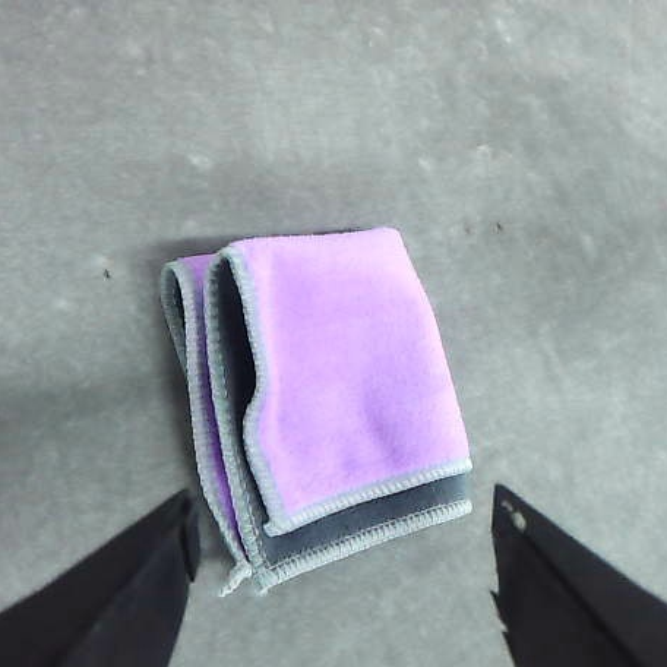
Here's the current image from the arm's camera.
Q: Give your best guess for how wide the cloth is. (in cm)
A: 11.3 cm, roughly.
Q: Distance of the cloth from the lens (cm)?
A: Its depth is about 25.9 cm.
